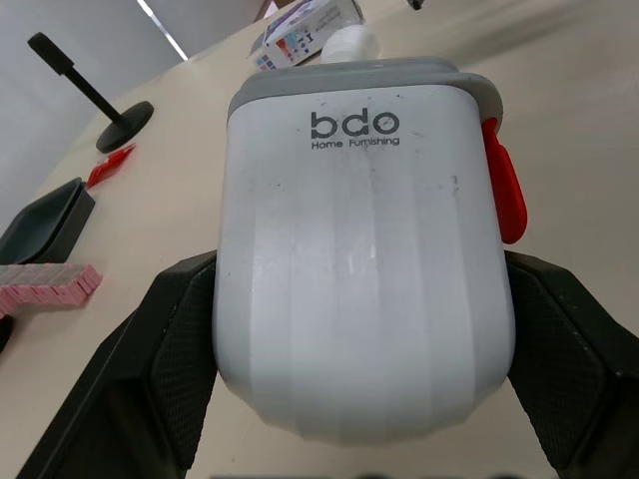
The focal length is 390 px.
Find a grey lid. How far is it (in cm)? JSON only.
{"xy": [426, 70], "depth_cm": 8.9}
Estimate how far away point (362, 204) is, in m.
0.077
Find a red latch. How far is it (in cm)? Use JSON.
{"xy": [506, 192], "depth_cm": 9.1}
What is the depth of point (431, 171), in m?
0.079
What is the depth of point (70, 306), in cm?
30.7
